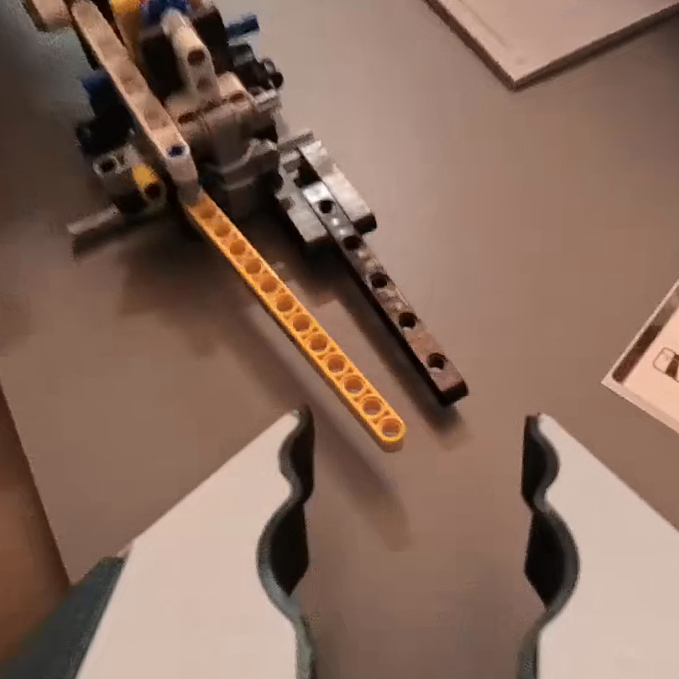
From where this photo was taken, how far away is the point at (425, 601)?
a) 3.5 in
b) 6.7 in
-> b
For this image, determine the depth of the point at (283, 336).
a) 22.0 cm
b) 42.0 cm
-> a
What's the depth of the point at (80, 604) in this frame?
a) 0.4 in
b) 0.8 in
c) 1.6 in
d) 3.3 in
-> d
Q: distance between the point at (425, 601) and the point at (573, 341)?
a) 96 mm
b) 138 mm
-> a
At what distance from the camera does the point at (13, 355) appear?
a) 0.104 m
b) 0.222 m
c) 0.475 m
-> b
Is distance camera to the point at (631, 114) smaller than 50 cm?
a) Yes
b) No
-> a
